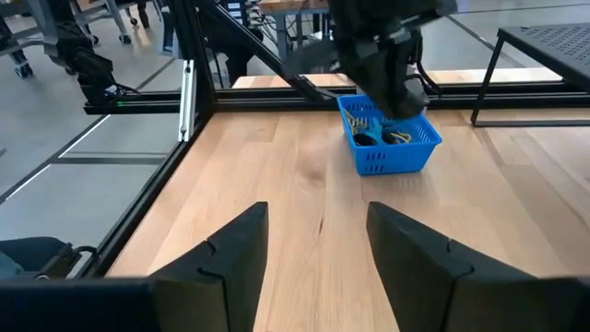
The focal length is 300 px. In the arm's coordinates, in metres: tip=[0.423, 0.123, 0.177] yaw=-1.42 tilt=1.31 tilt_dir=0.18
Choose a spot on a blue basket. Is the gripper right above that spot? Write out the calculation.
Blue basket: at (383, 158)
Going straight down, the gripper lands: below the image
Offset right in the image ~ 0.093 m
Offset up in the image ~ 0.247 m
Image right, in the arm's axes = (cos(yaw), sin(yaw)) = (cos(-1.42), sin(-1.42)) = (0.150, -0.989)
Image up, in the arm's axes = (-sin(yaw), cos(yaw)) = (0.989, 0.150)
Move = offset right * image right + offset up * image up = 0.093 * (0.150, -0.989) + 0.247 * (0.989, 0.150) = (0.258, -0.055) m
Goal = tip + move = (0.423, 0.123) + (0.258, -0.055) = (0.681, 0.068) m
Distance to move = sqrt(0.258**2 + (-0.055)**2) = 0.264 m
Lined up (within 0.02 m)? 0.264 >= 0.02, so no
